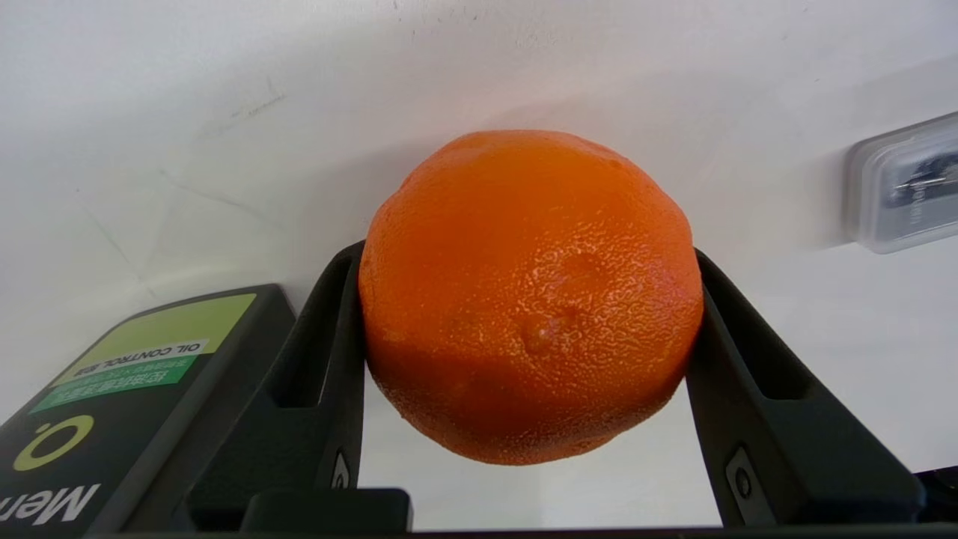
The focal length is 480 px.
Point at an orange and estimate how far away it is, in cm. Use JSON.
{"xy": [530, 281], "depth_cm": 7.9}
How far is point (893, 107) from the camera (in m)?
0.146
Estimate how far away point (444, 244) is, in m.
0.084
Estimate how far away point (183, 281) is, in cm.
16.6
